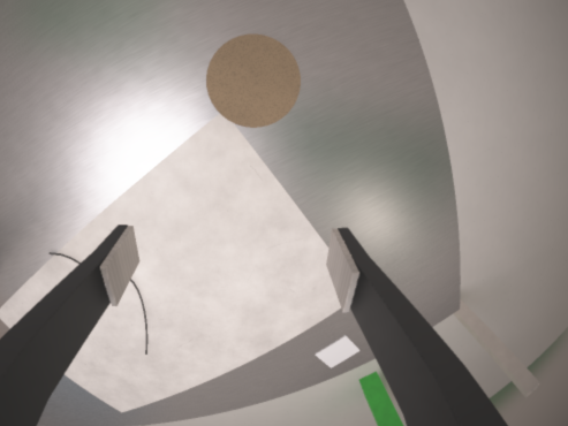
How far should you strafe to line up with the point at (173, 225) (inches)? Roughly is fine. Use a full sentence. I need to move sideways to line up with the point at (173, 225), and the move is 3 inches to the left.
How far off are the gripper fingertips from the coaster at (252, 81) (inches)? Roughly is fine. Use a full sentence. The gap between the jaw tips and the coaster is about 9 inches.
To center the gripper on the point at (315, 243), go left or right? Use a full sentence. Horizontally, the point at (315, 243) is offset from the gripper to the right.
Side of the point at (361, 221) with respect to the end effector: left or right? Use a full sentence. The lateral correction needed for the point at (361, 221) is to the right.
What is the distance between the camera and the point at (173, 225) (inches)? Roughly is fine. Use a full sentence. The distance from the camera to the point at (173, 225) comes out to 14 inches.
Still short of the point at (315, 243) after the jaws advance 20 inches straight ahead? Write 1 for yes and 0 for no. 0
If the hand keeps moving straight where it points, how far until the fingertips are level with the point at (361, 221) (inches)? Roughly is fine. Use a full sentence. The approach depth from the fingertips to the point at (361, 221) is about 9 inches.
